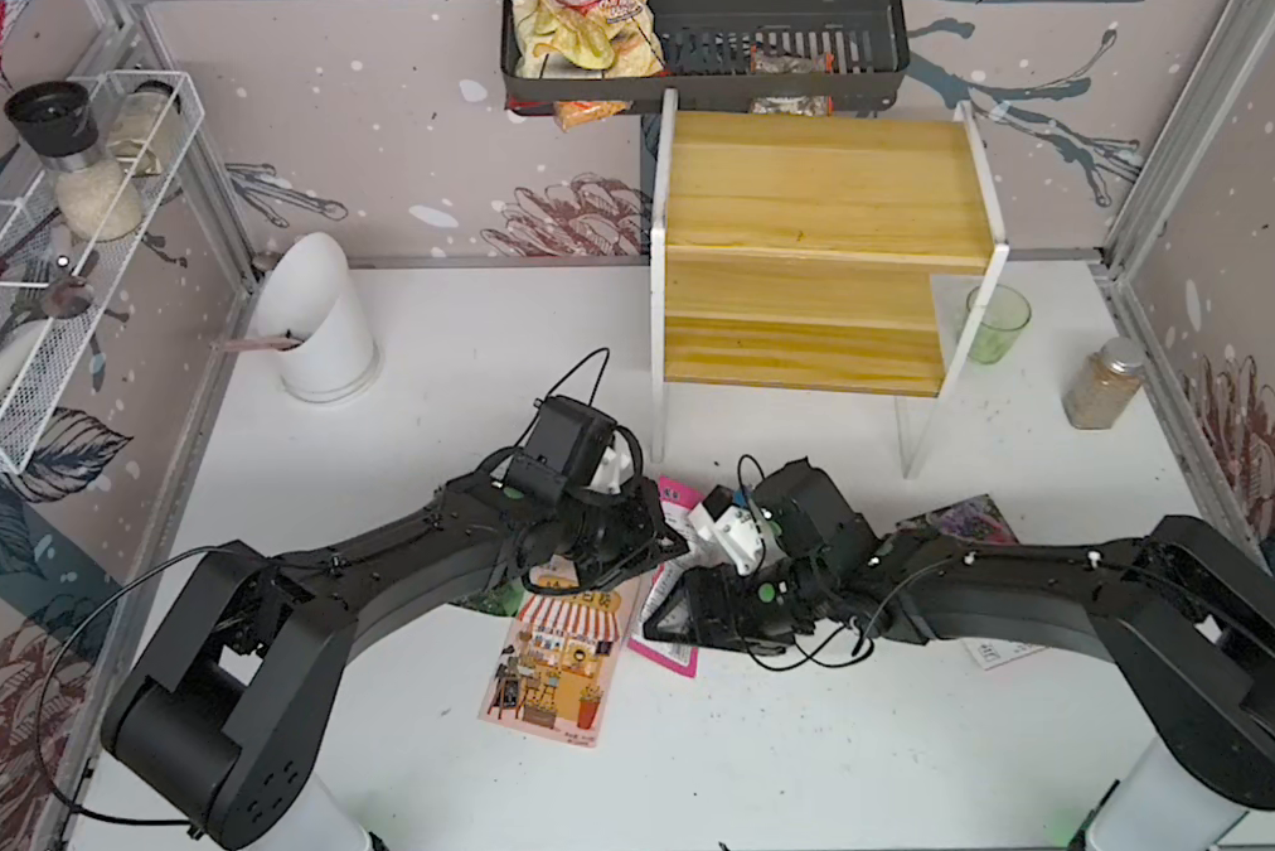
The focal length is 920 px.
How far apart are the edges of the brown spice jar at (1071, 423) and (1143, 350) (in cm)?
11.8
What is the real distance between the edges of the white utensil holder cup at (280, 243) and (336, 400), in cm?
19.1
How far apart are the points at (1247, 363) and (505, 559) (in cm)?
87.5
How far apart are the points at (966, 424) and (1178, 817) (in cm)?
54.8
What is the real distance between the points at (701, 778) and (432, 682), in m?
0.26
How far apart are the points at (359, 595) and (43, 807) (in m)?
0.61
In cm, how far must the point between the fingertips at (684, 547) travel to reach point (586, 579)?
10.9
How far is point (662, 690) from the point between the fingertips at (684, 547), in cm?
13.5
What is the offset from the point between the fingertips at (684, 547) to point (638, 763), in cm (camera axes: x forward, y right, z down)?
-4.7, -4.5, 18.4
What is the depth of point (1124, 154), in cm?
119.9
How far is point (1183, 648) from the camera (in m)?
0.47
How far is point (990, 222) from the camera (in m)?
0.77
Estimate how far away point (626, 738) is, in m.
0.84
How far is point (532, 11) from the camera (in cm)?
89.4
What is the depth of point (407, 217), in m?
1.23
